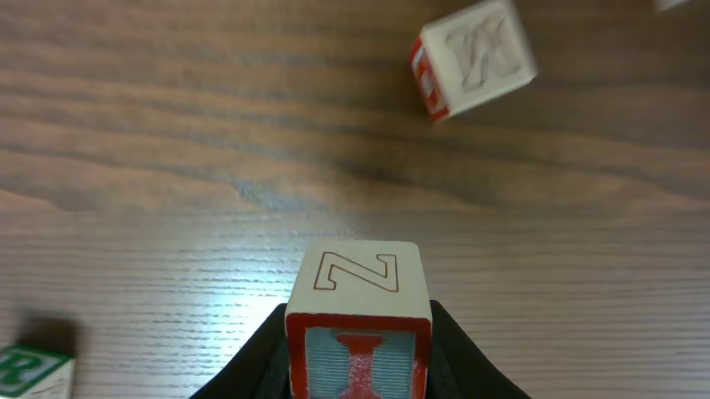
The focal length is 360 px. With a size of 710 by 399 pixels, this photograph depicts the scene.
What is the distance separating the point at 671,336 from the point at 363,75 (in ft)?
0.579

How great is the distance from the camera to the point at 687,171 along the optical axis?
0.501ft

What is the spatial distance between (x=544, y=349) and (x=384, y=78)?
138mm

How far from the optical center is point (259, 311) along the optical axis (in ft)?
0.522

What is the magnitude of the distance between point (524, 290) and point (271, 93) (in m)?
0.137

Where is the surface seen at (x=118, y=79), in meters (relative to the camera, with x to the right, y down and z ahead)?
(-0.099, -0.050, 0.149)

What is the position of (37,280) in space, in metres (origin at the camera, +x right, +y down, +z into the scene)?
(-0.141, 0.036, 0.158)

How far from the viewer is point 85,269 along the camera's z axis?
0.157m

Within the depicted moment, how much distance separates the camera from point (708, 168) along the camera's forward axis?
0.153m

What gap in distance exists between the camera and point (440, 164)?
15.3cm

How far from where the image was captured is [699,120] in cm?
15.1

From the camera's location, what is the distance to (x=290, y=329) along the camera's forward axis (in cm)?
7.5

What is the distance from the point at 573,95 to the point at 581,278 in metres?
0.078

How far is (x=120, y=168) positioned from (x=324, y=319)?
129 mm

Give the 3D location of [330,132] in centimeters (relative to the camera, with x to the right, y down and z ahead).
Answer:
(-1.0, -2.8, 15.1)

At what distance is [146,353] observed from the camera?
0.161 m

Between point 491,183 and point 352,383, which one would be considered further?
point 491,183

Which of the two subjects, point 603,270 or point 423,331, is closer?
point 423,331

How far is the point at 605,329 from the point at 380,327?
5.50 inches

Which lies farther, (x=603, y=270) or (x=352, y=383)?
(x=603, y=270)

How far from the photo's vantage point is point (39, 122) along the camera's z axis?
151mm
